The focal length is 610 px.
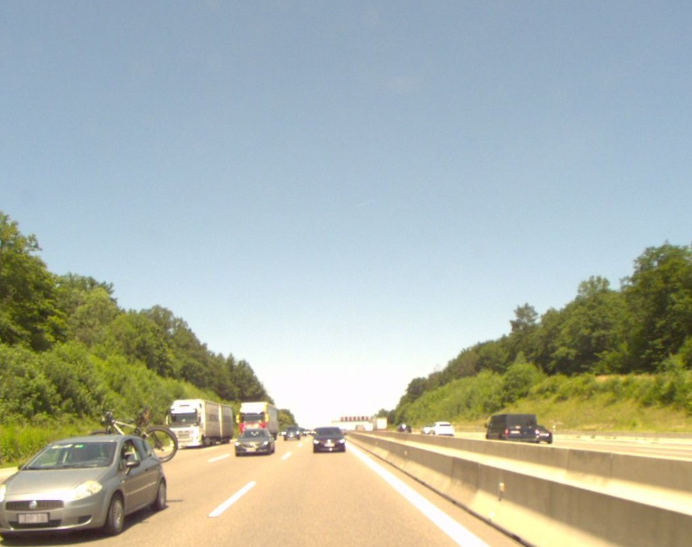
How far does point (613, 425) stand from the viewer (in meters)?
63.1

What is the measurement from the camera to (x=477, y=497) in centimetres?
939

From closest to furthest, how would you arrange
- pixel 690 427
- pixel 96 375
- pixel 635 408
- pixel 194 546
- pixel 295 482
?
1. pixel 194 546
2. pixel 295 482
3. pixel 690 427
4. pixel 96 375
5. pixel 635 408

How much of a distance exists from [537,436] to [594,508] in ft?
78.0

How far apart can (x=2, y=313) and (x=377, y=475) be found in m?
67.6

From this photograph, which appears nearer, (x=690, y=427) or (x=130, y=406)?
(x=690, y=427)

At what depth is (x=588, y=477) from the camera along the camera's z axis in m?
10.7

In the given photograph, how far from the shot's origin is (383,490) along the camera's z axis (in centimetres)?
1362

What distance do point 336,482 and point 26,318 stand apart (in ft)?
237

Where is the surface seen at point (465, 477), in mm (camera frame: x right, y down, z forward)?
(2078, 3564, 10203)

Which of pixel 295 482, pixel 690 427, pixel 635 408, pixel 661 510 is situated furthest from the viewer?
pixel 635 408

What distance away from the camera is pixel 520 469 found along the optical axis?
47.1 ft

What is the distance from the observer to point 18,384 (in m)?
42.0

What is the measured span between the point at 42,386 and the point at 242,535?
41.4m

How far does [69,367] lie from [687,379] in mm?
57133

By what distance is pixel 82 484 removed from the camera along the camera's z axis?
7.93 metres

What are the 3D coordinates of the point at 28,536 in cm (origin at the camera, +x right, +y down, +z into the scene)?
(-427, 345, 732)

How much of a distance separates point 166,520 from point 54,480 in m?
2.57

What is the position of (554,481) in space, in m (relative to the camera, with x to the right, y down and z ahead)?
(4.30, 4.30, 12.12)

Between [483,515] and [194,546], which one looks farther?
[483,515]

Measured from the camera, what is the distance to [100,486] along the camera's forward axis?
796 cm

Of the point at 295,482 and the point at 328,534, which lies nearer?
the point at 328,534

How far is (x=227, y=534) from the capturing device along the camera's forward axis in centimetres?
852
